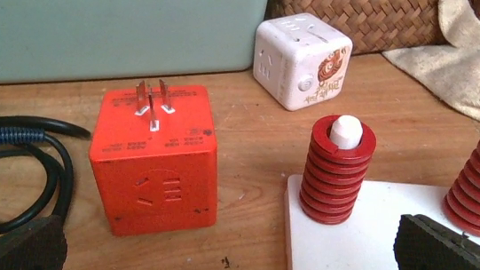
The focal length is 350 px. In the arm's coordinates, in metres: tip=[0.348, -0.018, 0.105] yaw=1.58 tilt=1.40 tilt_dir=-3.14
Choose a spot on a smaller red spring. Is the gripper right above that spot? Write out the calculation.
Smaller red spring: pixel (334, 172)
Where the gripper would land: below the picture
Error right in the picture: about 0.047 m
Error up in the picture: about 0.053 m
Picture right, in the arm's axes = (cos(yaw), sin(yaw)) = (cos(1.58), sin(1.58)) = (-0.009, 1.000)
Picture up, in the arm's axes = (-sin(yaw), cos(yaw)) = (-1.000, -0.009)
Move = error right * picture right + error up * picture up = 0.047 * (-0.009, 1.000) + 0.053 * (-1.000, -0.009) = (-0.053, 0.047) m
Goal = tip + move = (0.348, -0.018) + (-0.053, 0.047) = (0.295, 0.029) m
Length of the move = sqrt((-0.053)^2 + 0.047^2) = 0.071 m
Lined up (within 0.02 m)? 0.071 >= 0.02, so no
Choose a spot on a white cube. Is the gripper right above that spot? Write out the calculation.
White cube: pixel (302, 55)
Where the gripper would land: below the picture
Error right in the picture: about 0.054 m
Error up in the picture: about 0.168 m
Picture right, in the arm's axes = (cos(yaw), sin(yaw)) = (cos(1.58), sin(1.58)) = (-0.009, 1.000)
Picture up, in the arm's axes = (-sin(yaw), cos(yaw)) = (-1.000, -0.009)
Move = error right * picture right + error up * picture up = 0.054 * (-0.009, 1.000) + 0.168 * (-1.000, -0.009) = (-0.168, 0.052) m
Goal = tip + move = (0.348, -0.018) + (-0.168, 0.052) = (0.180, 0.034) m
Length of the move = sqrt((-0.168)^2 + 0.052^2) = 0.176 m
Lined up (within 0.02 m)? 0.176 >= 0.02, so no
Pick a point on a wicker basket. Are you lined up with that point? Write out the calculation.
Wicker basket: pixel (383, 4)
Where the gripper would land: below the picture
Error right in the picture: about 0.142 m
Error up in the picture: about 0.257 m
Picture right, in the arm's axes = (cos(yaw), sin(yaw)) = (cos(1.58), sin(1.58)) = (-0.009, 1.000)
Picture up, in the arm's axes = (-sin(yaw), cos(yaw)) = (-1.000, -0.009)
Move = error right * picture right + error up * picture up = 0.142 * (-0.009, 1.000) + 0.257 * (-1.000, -0.009) = (-0.258, 0.140) m
Goal = tip + move = (0.348, -0.018) + (-0.258, 0.140) = (0.090, 0.122) m
Length of the move = sqrt((-0.258)^2 + 0.140^2) = 0.294 m
Lined up (within 0.02 m)? 0.294 >= 0.02, so no
